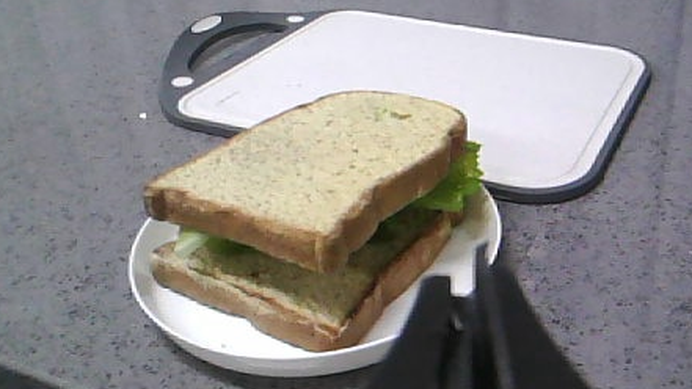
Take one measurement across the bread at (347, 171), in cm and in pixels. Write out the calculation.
True span ≈ 13.7 cm
Edges: (219, 236), (462, 114)
Span in the image = √((462 - 219)² + (236 - 114)²) = 272 px
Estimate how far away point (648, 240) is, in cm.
41.7
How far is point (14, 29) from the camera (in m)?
0.712
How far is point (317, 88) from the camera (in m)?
0.579
